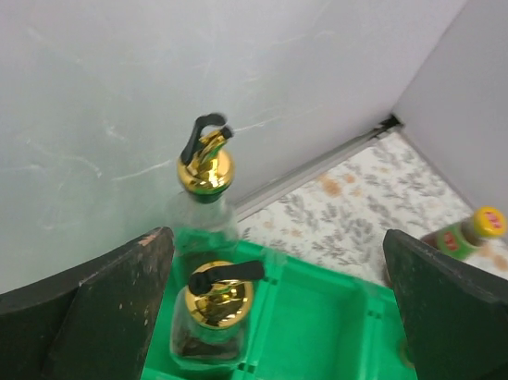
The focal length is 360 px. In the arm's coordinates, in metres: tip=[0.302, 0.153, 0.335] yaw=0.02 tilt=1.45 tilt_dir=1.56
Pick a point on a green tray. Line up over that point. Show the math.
Green tray: pixel (327, 333)
Going straight down, the gripper lands at: (257, 272)
Error right in the image ~ 0.138 m
Error up in the image ~ 0.028 m (measured in the arm's xy plane; from this camera angle, the point appears below the landing spot)
Image right, in the arm's axes = (cos(yaw), sin(yaw)) = (cos(0.02), sin(0.02)) = (1.000, 0.020)
Image up, in the arm's axes = (-sin(yaw), cos(yaw)) = (-0.020, 1.000)
Move = error right * image right + error up * image up = 0.138 * (1.000, 0.020) + 0.028 * (-0.020, 1.000) = (0.137, 0.031) m
Target = tip + move = (0.302, 0.153) + (0.137, 0.031) = (0.439, 0.184) m
Distance to move = sqrt(0.137**2 + 0.031**2) = 0.140 m
Lined up before the move (within 0.02 m)? 0.140 >= 0.02, so no
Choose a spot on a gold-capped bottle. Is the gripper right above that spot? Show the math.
Gold-capped bottle: pixel (203, 220)
Going straight down, the gripper lands at: (257, 272)
Error right in the image ~ -0.030 m
Error up in the image ~ 0.058 m
Image right, in the arm's axes = (cos(yaw), sin(yaw)) = (cos(0.02), sin(0.02)) = (1.000, 0.020)
Image up, in the arm's axes = (-sin(yaw), cos(yaw)) = (-0.020, 1.000)
Move = error right * image right + error up * image up = -0.030 * (1.000, 0.020) + 0.058 * (-0.020, 1.000) = (-0.031, 0.057) m
Target = tip + move = (0.302, 0.153) + (-0.031, 0.057) = (0.271, 0.210) m
Distance to move = sqrt((-0.031)**2 + 0.057**2) = 0.065 m
Lined up (within 0.02 m)? 0.065 >= 0.02, so no
